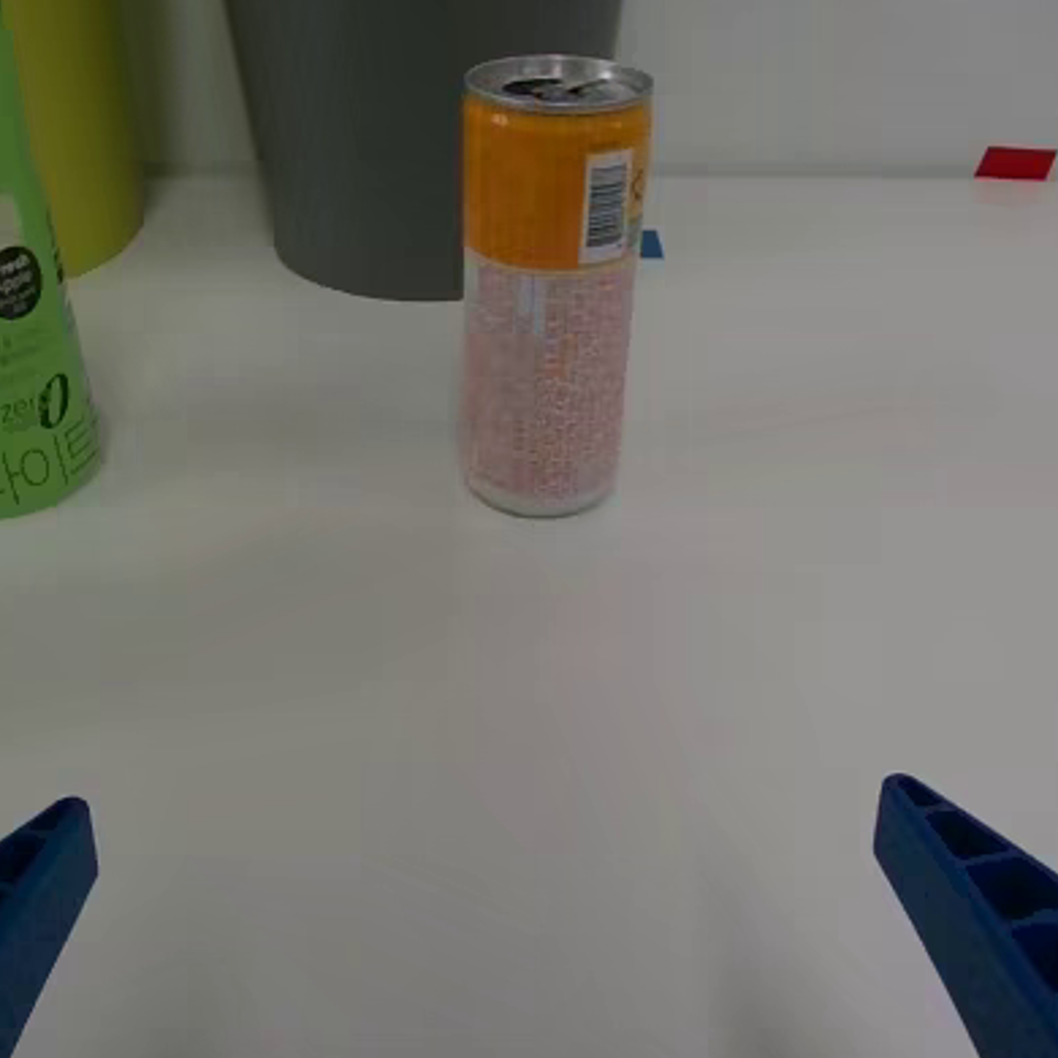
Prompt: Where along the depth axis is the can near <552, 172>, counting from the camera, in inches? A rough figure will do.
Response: It's about 11 inches away.

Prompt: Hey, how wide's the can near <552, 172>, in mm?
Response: Close to 49 millimetres.

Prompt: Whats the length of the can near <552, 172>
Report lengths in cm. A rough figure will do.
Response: That's around 14 centimetres.

